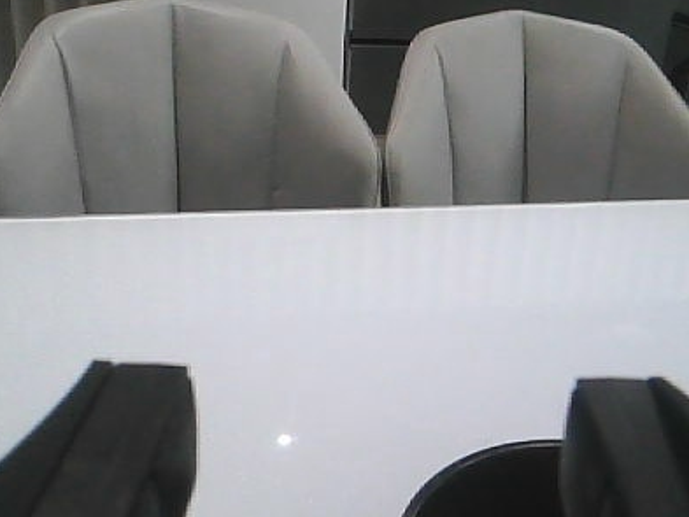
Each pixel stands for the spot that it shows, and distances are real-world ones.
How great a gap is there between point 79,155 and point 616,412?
105.9cm

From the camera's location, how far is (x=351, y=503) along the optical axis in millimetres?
499

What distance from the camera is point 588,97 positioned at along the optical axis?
1231 mm

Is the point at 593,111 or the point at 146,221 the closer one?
the point at 146,221

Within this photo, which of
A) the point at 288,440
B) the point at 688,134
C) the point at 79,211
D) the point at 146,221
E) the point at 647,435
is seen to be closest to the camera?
the point at 647,435

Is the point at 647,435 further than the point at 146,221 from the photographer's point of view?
No

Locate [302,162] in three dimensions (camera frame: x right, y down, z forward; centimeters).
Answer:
(-5.5, -12.7, 112.7)

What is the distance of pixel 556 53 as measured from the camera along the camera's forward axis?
1242mm

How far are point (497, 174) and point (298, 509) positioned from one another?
835 millimetres

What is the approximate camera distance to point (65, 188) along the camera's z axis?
1068mm

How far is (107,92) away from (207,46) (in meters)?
0.143

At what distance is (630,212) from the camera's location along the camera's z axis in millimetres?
965

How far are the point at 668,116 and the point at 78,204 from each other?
805mm

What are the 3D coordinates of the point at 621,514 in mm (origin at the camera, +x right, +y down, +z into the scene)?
(29, 27, 92)

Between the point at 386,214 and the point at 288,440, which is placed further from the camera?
the point at 386,214

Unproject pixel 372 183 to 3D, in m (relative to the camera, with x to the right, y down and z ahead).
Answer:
(0.036, -0.098, 1.108)

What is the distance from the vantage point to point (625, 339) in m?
0.695

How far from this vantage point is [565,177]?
1.258 metres

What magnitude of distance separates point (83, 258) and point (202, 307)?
0.478 ft

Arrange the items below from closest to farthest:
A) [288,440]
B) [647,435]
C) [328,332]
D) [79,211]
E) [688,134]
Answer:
1. [647,435]
2. [288,440]
3. [328,332]
4. [79,211]
5. [688,134]

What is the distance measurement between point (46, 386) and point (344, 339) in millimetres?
216

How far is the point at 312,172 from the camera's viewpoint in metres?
1.125

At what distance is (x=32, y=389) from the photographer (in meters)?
0.591
